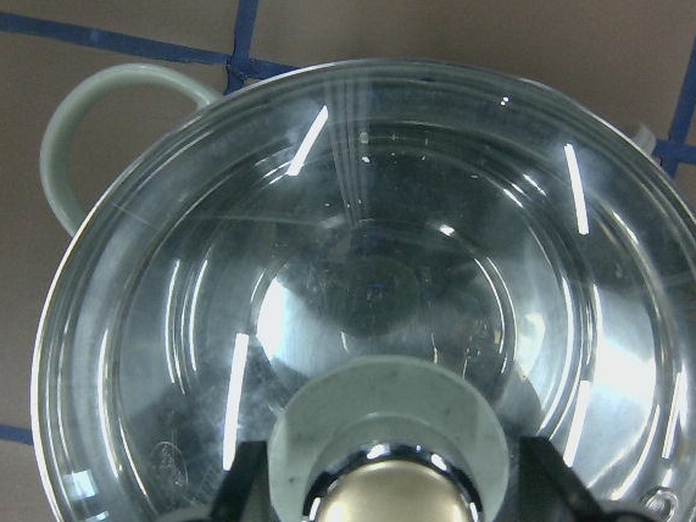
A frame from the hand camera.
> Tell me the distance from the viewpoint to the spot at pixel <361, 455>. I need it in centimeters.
Roughly 14.0 centimeters.
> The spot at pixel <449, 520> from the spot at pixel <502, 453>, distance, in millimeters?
Estimated: 31 millimeters.
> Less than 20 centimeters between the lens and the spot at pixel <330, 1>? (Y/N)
N.
